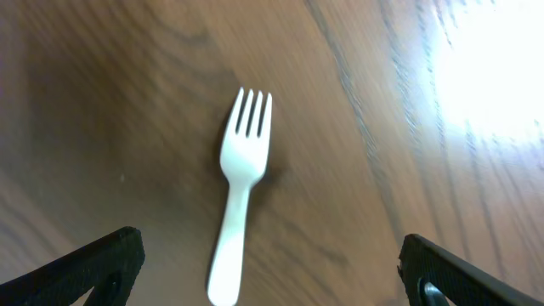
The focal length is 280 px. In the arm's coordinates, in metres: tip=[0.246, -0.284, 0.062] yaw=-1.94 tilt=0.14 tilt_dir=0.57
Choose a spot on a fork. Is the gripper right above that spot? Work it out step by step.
Fork: pixel (246, 141)
Where the gripper would land: (284, 166)
Offset right in the image ≈ -0.021 m
Offset up in the image ≈ 0.018 m
Image right, in the arm's axes = (cos(yaw), sin(yaw)) = (cos(-1.94), sin(-1.94)) = (-0.361, -0.933)
Image up, in the arm's axes = (-sin(yaw), cos(yaw)) = (0.933, -0.361)
Move = offset right · image right + offset up · image up = -0.021 · (-0.361, -0.933) + 0.018 · (0.933, -0.361) = (0.024, 0.013) m
Goal = tip + move = (0.246, -0.284) + (0.024, 0.013) = (0.270, -0.271) m
Distance to move = √(0.024² + 0.013²) = 0.027 m
Lined up (within 0.02 m)? 0.027 ≥ 0.02, so no
